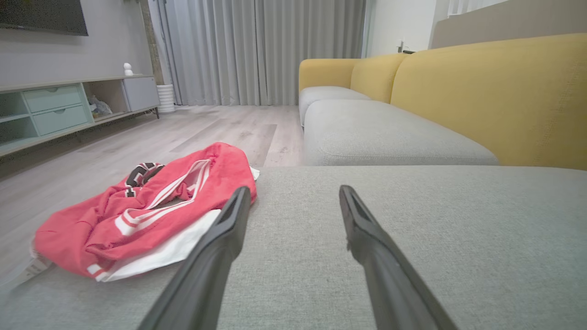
Of the surface at <132, 186> and the surface at <341, 313>, the shallower in depth is the surface at <341, 313>.
The estimated distance from the surface at <341, 313> to the surface at <84, 238> is 257 mm.
The surface at <317, 25> is at a depth of 3195 mm.
Taking depth into account, the surface at <132, 186> and the surface at <317, 25> are 3644 mm apart.
Weighing the surface at <84, 238> against the surface at <442, 84> for camera distance, the nearer is the surface at <84, 238>.
Comparing the surface at <412, 58> with the surface at <206, 292>, the object at greater depth is the surface at <412, 58>.
Measured in 3D, the distance from the surface at <206, 292> to the surface at <442, 84> is 1271 mm.
